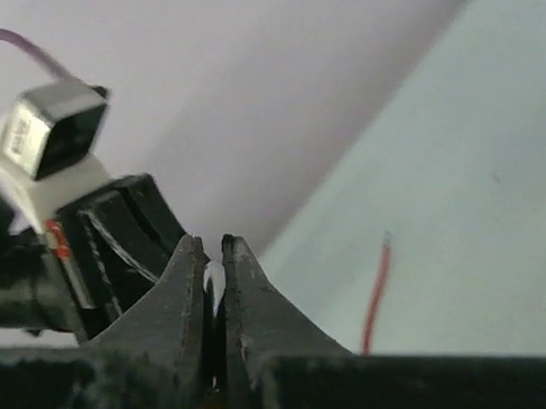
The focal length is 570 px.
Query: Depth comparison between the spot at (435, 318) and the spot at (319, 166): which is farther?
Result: The spot at (319, 166).
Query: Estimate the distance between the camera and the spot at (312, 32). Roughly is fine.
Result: 809 mm.
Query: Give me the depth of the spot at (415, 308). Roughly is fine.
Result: 565 mm.
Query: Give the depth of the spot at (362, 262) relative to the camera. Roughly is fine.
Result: 654 mm.
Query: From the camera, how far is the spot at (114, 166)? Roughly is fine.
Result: 749 mm.
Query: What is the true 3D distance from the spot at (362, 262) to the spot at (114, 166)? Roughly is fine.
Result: 344 mm.
